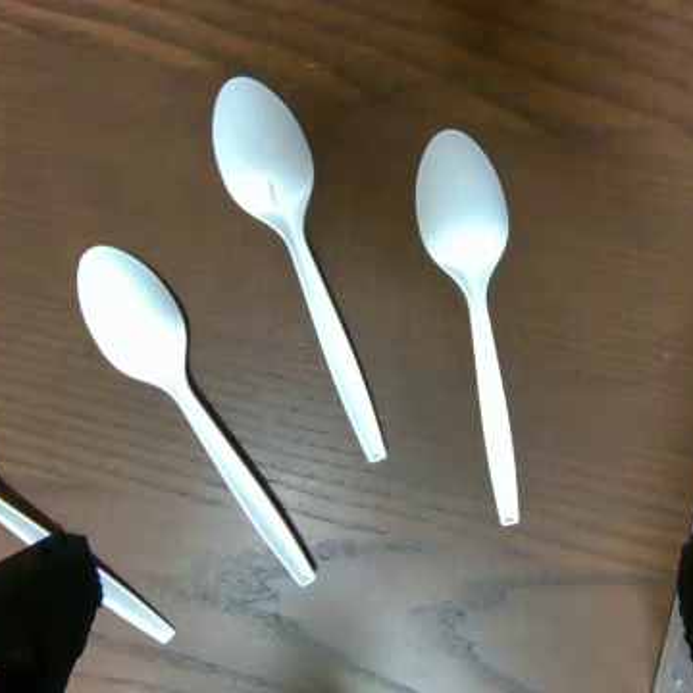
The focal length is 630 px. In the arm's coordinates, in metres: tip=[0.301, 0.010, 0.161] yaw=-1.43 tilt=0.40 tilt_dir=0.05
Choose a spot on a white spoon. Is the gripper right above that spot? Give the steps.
White spoon: at (133, 316)
Going straight down, the gripper lands at: (362, 402)
Gap right in the image ≈ -0.096 m
Gap up in the image ≈ 0.036 m
Image right, in the arm's axes = (cos(yaw), sin(yaw)) = (cos(-1.43), sin(-1.43)) = (0.140, -0.990)
Image up, in the arm's axes = (-sin(yaw), cos(yaw)) = (0.990, 0.140)
Move = gap right × image right + gap up × image up = -0.096 × (0.140, -0.990) + 0.036 × (0.990, 0.140) = (0.022, 0.100) m
Goal = tip + move = (0.301, 0.010) + (0.022, 0.100) = (0.323, 0.110) m
Distance to move = √(0.022² + 0.100²) = 0.102 m
Lined up (within 0.02 m)? 0.102 ≥ 0.02, so no
